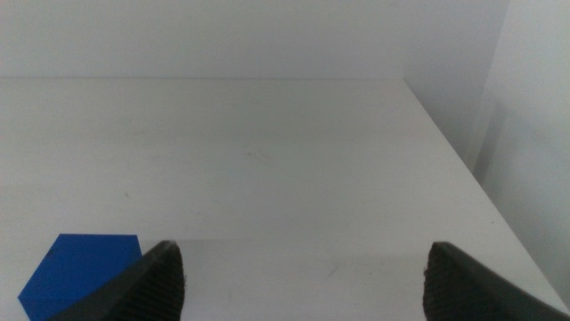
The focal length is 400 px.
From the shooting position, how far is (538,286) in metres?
0.299

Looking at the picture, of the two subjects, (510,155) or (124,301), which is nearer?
(124,301)

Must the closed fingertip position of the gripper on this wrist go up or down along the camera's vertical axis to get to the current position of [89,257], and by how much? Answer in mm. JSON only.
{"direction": "down", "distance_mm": 28}

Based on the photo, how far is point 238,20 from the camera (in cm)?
58.1

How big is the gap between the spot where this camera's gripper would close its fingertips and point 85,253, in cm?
18.7

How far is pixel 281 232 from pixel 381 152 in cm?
17.4

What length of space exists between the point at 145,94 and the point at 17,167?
0.672 feet

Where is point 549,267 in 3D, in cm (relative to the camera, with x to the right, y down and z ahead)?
(33.6, 13.7, 51.4)

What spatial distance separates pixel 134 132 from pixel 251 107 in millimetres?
155

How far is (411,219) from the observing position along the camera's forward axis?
360 mm

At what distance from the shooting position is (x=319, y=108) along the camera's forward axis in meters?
0.553

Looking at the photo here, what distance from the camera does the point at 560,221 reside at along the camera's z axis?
493mm

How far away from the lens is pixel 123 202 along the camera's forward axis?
371mm

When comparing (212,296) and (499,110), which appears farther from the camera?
(499,110)

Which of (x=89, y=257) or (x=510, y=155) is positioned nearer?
(x=89, y=257)

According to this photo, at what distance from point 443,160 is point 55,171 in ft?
1.339

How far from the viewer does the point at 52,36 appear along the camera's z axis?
57.9 cm

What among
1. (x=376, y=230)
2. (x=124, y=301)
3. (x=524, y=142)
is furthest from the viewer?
(x=524, y=142)

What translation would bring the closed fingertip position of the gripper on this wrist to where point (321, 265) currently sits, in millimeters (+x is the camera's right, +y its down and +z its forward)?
(21, 50, 194)

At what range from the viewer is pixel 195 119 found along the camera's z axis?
1.689ft

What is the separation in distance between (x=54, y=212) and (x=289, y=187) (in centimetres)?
21.3

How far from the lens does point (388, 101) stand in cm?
57.9

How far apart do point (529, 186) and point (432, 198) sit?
0.832 ft

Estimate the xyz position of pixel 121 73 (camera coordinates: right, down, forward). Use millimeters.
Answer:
(-249, -131, 615)

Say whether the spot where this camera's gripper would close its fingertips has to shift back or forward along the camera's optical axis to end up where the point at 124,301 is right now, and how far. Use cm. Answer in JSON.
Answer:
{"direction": "back", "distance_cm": 3.8}

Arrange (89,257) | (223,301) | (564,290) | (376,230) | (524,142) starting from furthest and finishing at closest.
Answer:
(524,142) > (564,290) > (376,230) > (223,301) > (89,257)

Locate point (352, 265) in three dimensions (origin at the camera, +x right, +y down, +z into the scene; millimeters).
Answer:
(52, 82, 313)
